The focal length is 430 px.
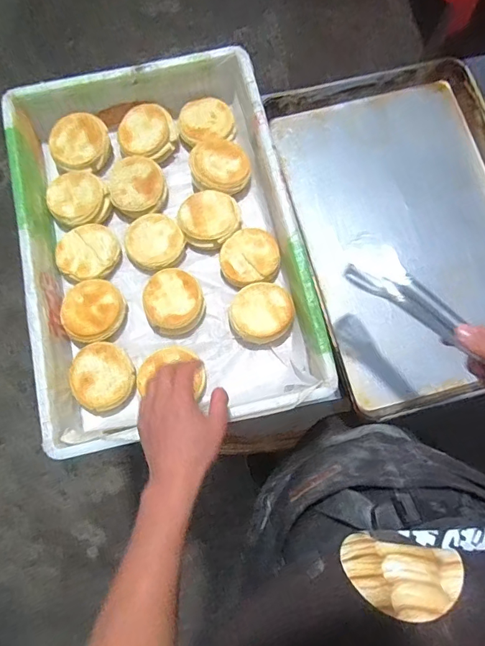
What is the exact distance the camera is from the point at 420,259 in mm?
756

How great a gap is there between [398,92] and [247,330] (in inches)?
21.96

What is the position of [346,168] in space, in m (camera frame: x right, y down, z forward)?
(0.193, -0.289, 0.797)

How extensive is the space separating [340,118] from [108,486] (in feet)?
4.30

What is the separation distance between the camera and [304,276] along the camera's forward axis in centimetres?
62.1

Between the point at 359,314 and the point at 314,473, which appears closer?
the point at 314,473

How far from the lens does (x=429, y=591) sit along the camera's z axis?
10.96 inches

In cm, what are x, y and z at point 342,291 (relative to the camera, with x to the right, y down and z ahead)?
(17.0, -5.5, 73.0)

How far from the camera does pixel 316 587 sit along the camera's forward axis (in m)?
0.29

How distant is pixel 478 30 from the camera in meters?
1.40

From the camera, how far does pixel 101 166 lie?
2.504ft

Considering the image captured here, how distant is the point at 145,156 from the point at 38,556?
4.564 feet

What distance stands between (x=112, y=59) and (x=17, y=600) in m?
2.16

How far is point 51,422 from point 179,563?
27.3 centimetres

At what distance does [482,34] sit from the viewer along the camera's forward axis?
4.573 feet

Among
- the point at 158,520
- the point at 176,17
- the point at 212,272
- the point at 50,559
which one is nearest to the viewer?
the point at 158,520

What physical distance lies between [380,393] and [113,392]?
431 mm

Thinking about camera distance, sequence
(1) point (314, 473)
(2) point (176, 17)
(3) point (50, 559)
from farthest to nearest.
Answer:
1. (2) point (176, 17)
2. (3) point (50, 559)
3. (1) point (314, 473)

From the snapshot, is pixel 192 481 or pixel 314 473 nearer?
pixel 192 481

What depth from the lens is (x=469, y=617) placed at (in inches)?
10.74

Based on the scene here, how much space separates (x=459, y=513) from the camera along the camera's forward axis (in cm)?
40.0

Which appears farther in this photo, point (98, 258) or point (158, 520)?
point (98, 258)

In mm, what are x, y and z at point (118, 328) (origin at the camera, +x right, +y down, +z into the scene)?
(-201, 10, 691)
